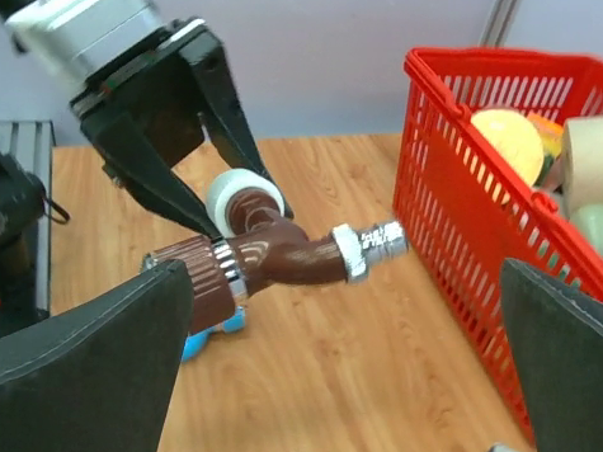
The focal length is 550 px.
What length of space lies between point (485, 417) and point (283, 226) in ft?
1.419

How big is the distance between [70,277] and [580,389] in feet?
2.007

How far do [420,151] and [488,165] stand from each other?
158mm

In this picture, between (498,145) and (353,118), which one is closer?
(498,145)

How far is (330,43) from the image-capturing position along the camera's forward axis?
2.843 ft

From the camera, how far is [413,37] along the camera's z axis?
90.3 centimetres

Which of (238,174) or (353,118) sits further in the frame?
(353,118)

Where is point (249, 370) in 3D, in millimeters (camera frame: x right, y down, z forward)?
(-51, 147, 567)

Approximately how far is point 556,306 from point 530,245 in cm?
40.8

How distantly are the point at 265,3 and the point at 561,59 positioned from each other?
427mm

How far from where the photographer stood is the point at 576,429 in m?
0.097

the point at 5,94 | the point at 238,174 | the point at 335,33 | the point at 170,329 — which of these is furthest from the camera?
the point at 335,33

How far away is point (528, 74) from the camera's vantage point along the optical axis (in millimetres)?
708

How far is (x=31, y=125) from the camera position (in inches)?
32.22

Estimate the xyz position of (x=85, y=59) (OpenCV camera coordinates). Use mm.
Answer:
(-85, -66, 222)

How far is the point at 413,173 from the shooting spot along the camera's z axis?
0.700m

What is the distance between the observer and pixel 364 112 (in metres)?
0.979

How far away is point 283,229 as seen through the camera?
0.229 metres

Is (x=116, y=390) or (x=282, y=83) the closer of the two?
(x=116, y=390)

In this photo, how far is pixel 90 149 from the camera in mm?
797

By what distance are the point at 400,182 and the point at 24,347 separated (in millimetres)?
677

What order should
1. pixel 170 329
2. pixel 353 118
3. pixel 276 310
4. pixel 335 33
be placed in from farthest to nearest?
pixel 353 118, pixel 335 33, pixel 276 310, pixel 170 329

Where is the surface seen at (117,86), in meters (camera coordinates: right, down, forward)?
(-0.088, -0.067, 0.268)
